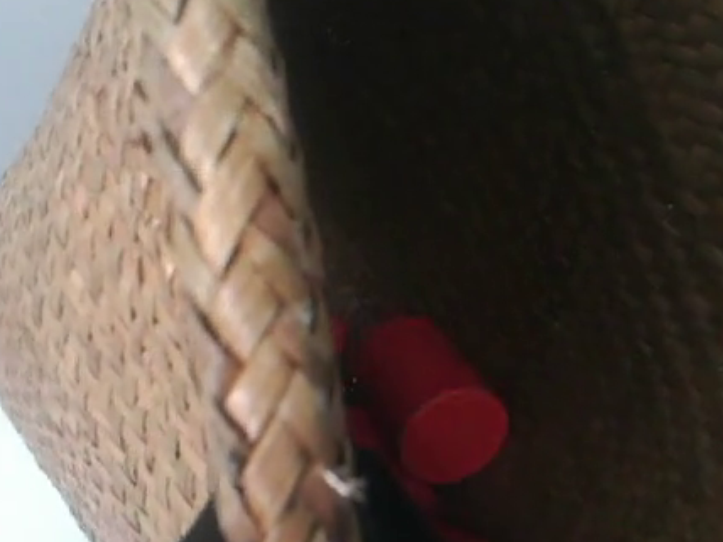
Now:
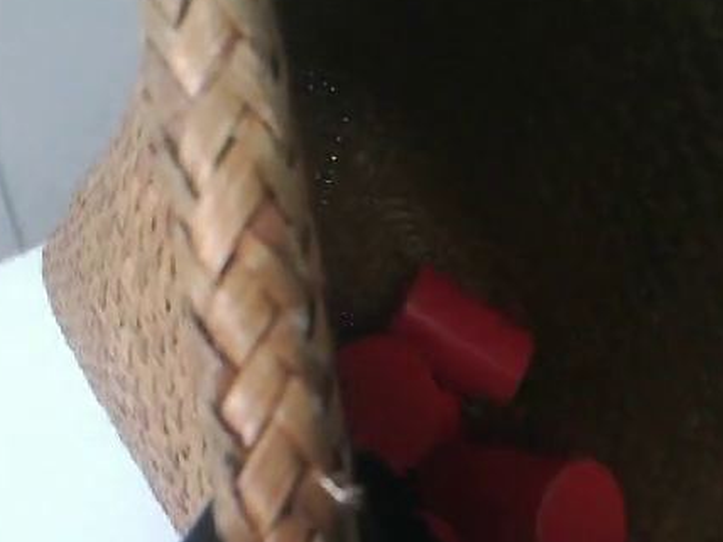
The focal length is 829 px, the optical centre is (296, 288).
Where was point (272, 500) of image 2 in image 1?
moved
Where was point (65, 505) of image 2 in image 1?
out of view
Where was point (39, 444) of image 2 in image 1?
out of view
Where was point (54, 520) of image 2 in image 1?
out of view
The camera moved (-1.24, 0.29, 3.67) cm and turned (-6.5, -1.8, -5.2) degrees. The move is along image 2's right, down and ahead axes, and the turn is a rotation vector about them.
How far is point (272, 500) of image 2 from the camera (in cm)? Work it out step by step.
Same point in image 1: it moved, so can't triangulate
Estimated depth ≈ 7.8 cm
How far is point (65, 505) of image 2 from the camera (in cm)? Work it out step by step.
Same point in image 1: out of view, so can't triangulate
Estimated depth ≈ 52.6 cm
